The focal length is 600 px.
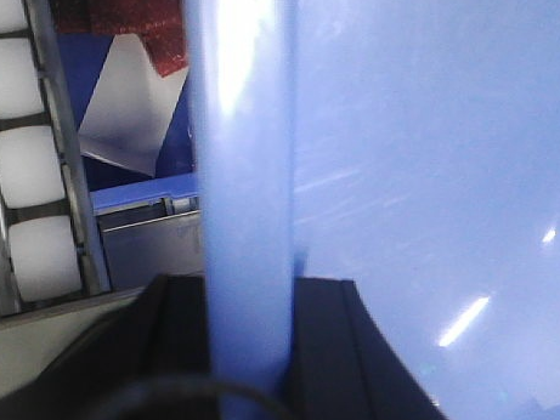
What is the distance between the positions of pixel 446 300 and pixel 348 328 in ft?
0.327

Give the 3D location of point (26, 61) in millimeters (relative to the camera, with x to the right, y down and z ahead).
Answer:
(-104, -61, 239)

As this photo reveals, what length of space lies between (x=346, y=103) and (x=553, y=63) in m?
0.065

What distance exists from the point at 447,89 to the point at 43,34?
170 mm

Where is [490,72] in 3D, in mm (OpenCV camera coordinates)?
(55, -36, 160)

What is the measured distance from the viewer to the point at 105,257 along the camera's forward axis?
0.249 metres

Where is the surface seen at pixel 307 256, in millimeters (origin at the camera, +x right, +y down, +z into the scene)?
(7, 12, 161)

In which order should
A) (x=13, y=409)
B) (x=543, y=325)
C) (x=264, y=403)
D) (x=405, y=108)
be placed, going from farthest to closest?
(x=543, y=325), (x=405, y=108), (x=264, y=403), (x=13, y=409)

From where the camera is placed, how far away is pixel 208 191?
87 millimetres

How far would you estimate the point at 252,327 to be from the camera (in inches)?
3.70

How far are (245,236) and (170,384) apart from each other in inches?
0.93

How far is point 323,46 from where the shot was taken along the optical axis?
139 millimetres

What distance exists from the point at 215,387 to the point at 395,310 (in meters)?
0.099

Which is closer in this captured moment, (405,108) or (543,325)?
(405,108)

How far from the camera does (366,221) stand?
6.36 inches

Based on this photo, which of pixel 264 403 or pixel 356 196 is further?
pixel 356 196

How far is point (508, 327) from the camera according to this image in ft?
0.659

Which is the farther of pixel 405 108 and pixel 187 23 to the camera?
pixel 405 108

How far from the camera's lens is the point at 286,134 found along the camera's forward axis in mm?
83

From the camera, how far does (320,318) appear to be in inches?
3.84

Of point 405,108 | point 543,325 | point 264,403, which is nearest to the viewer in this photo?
point 264,403

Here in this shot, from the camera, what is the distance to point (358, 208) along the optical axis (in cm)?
15.9

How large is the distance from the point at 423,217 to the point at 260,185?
3.67 inches
